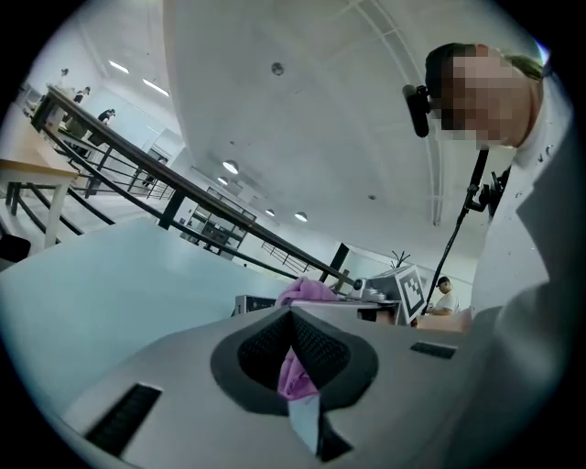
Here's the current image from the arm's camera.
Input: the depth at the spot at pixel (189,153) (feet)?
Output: 12.9 ft
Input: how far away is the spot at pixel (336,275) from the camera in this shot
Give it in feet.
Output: 4.7 ft
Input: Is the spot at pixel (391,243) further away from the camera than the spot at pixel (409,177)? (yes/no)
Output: yes
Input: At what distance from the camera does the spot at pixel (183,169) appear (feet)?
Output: 14.1 ft
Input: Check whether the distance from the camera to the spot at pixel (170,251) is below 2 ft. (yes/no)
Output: yes
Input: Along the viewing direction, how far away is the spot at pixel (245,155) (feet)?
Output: 13.0 ft
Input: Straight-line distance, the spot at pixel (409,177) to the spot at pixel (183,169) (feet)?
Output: 23.4 ft
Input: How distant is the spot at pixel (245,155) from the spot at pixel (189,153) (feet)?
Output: 7.6 ft
